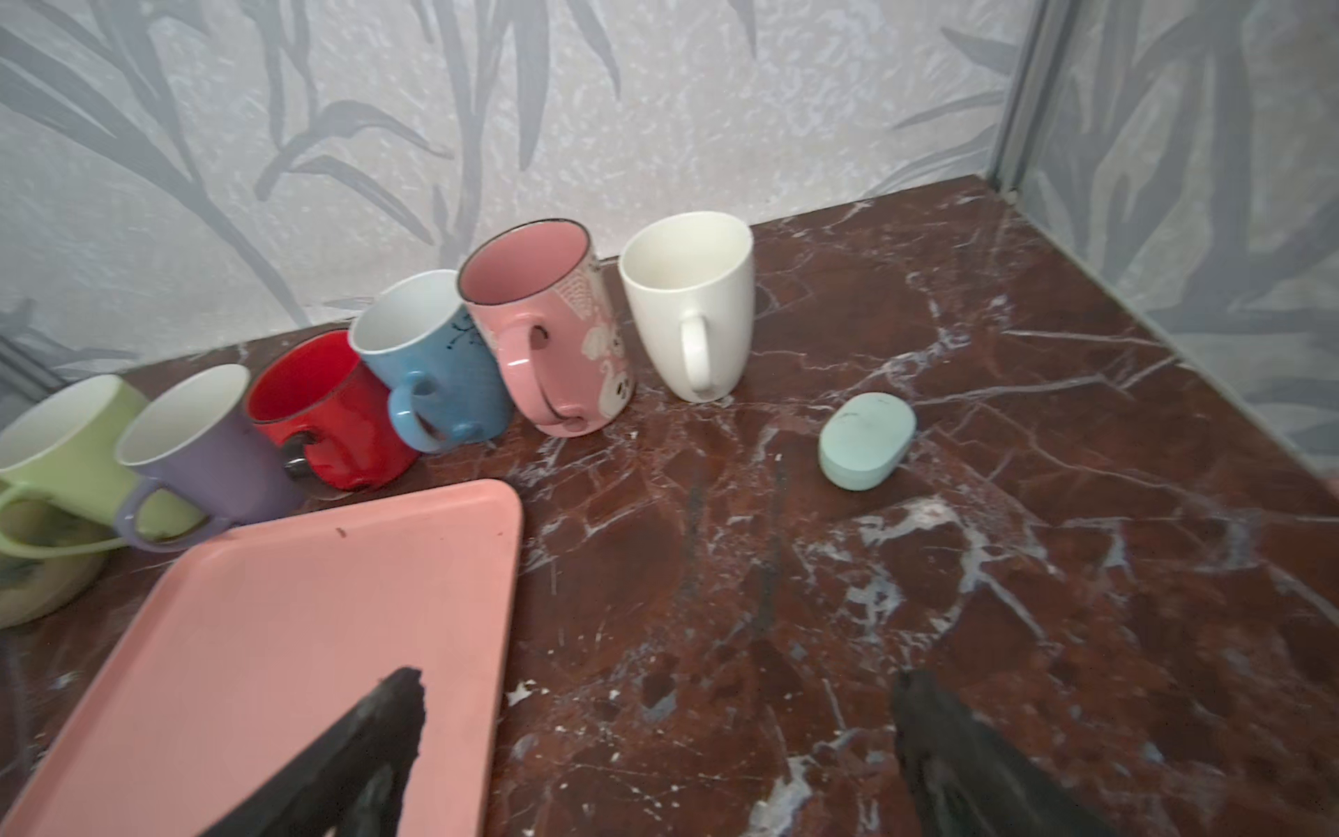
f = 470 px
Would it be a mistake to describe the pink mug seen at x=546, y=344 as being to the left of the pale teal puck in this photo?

no

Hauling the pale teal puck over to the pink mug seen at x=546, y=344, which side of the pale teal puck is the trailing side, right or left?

right

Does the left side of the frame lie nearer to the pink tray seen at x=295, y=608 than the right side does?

yes

